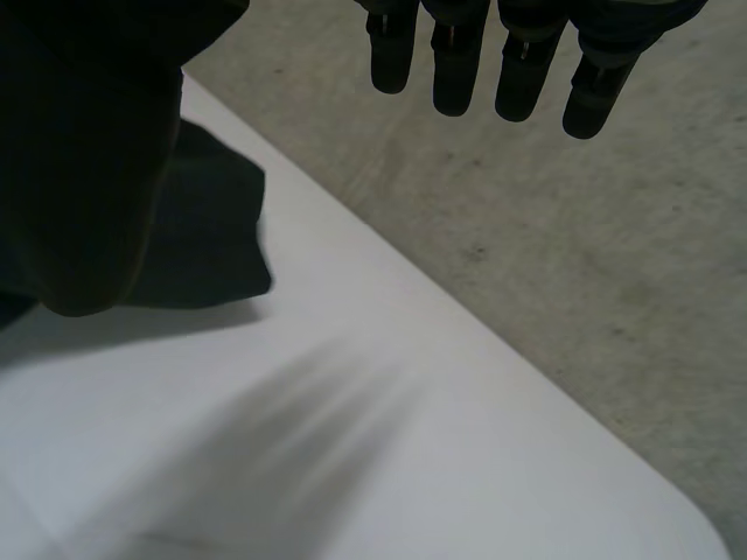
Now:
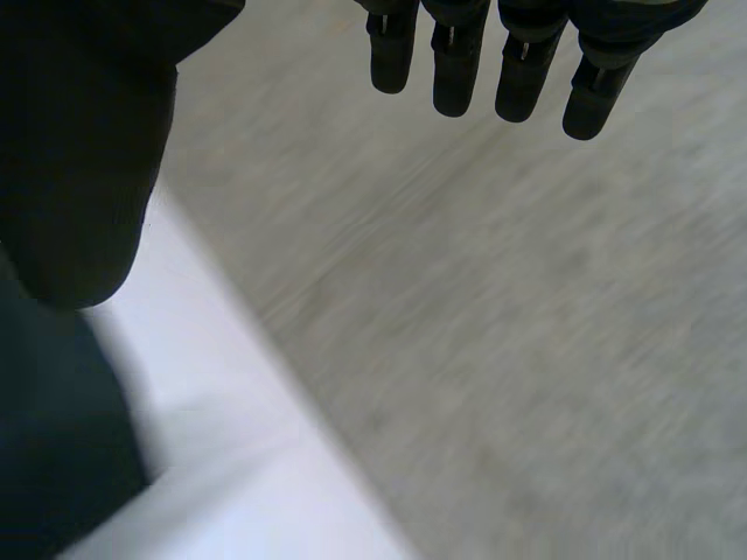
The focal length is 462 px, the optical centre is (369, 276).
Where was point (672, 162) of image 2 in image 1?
out of view
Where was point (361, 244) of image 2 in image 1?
[415, 94]
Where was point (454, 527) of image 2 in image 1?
[573, 331]
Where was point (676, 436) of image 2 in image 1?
out of view
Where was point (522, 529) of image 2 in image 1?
[641, 314]
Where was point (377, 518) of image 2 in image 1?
[497, 340]
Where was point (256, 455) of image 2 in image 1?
[371, 294]
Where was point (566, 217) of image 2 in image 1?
out of view
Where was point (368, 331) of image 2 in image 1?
[444, 175]
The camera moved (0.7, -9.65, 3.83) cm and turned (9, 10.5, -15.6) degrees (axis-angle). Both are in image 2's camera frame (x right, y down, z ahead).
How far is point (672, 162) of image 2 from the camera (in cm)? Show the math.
Same point in image 1: out of view, so can't triangulate
Estimated depth ≈ 52.2 cm
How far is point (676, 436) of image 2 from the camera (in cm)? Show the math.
Same point in image 1: out of view, so can't triangulate
Estimated depth ≈ 51.2 cm
